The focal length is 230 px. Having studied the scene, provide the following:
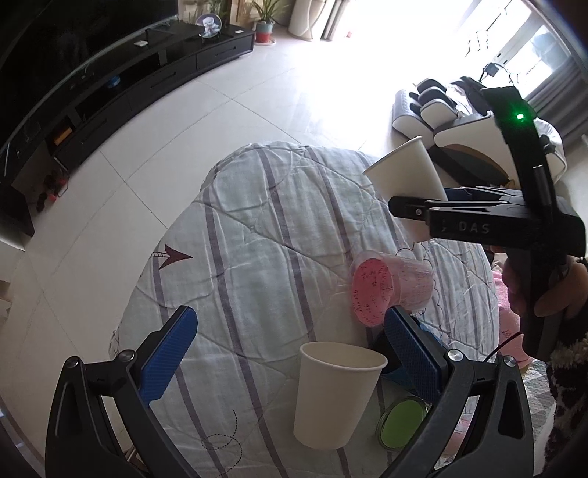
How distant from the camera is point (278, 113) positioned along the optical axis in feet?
3.869

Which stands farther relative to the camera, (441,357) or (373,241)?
(373,241)

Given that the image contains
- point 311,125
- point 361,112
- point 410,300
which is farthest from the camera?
point 361,112

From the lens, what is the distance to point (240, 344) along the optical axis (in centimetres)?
17.9

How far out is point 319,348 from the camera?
160mm

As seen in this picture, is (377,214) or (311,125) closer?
(377,214)

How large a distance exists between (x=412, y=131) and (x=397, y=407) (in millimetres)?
1645

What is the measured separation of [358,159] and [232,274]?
0.672 ft

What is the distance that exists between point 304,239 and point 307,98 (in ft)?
4.656

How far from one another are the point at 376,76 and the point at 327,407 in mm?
2371

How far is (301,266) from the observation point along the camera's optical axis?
0.689ft

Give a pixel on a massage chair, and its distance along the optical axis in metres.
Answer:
[451,121], 1.019 metres

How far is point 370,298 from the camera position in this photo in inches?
7.11

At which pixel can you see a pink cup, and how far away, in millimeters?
(390, 290), 160 millimeters

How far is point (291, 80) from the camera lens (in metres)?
1.307

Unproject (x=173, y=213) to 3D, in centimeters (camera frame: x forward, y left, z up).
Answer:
(89.9, 50.8, 12.7)

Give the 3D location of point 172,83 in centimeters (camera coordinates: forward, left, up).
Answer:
(101.1, 72.4, 98.5)

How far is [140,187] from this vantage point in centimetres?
88.9

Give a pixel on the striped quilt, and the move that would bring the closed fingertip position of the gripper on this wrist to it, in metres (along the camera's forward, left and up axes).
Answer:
(257, 257), offset (0.073, 0.029, 0.021)

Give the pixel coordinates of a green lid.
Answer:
(402,422)

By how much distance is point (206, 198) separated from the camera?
0.701 feet
